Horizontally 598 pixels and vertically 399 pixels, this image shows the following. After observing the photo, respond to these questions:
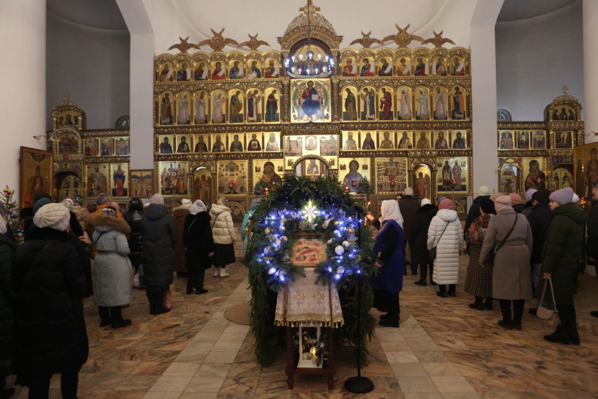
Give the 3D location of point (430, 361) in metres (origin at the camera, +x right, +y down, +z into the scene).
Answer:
(1.42, 1.74, 4.14)

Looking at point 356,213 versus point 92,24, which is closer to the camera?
point 356,213

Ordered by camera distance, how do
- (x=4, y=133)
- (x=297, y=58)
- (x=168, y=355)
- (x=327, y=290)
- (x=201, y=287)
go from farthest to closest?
(x=297, y=58), (x=4, y=133), (x=201, y=287), (x=168, y=355), (x=327, y=290)

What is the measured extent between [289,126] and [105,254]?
11.9 metres

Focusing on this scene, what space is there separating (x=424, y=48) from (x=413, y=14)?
6.40 meters

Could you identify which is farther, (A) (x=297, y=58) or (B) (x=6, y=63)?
(A) (x=297, y=58)

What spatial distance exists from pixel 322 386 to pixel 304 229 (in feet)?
4.86

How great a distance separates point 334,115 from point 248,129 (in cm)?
369

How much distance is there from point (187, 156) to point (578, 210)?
14.6 metres

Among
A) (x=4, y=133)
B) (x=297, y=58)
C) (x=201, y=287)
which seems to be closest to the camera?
(x=201, y=287)

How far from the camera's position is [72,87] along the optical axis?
20.2 metres

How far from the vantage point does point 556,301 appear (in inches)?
175

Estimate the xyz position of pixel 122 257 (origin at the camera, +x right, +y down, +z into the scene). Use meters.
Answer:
(-2.38, 0.79, 5.18)

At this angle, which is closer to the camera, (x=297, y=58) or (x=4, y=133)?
(x=4, y=133)

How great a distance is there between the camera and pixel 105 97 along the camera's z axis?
20781mm

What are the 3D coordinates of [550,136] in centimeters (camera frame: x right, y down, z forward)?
(1078, -267, 1642)

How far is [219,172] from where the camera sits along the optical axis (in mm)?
16422

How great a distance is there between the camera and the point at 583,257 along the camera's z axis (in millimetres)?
7605

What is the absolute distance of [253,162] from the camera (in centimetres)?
1638

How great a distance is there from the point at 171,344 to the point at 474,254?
4508mm

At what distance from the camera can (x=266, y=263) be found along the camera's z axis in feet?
11.7

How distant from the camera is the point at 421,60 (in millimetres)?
16219

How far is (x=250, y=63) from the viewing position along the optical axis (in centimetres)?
1645
